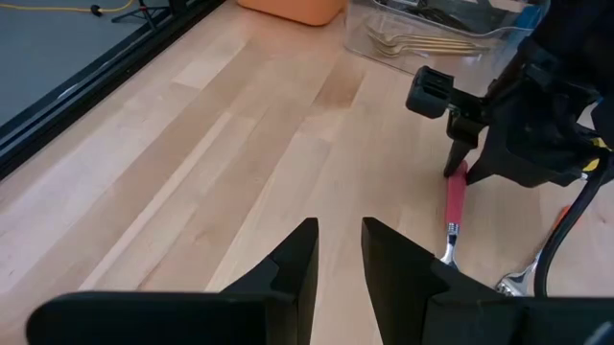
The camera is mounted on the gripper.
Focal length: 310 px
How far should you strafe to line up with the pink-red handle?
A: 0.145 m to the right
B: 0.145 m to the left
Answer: A
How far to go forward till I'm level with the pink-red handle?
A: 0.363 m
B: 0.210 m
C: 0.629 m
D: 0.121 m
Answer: B
